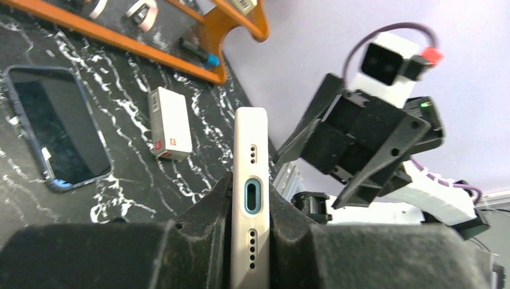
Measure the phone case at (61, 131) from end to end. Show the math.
True size ≈ 15.2 cm
Endpoints: (34, 66), (84, 185)
Size in pixels = sqrt((84 - 34)^2 + (185 - 66)^2) = 129 px
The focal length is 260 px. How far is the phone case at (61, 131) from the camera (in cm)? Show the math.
Distance = focal length * true size / size in pixels = 260 * 15.2 / 129 = 30.6 cm
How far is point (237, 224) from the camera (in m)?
0.084
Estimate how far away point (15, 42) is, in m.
0.306
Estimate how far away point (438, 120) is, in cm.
31.0
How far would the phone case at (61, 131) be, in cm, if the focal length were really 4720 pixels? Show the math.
Distance = focal length * true size / size in pixels = 4720 * 15.2 / 129 = 556.2 cm
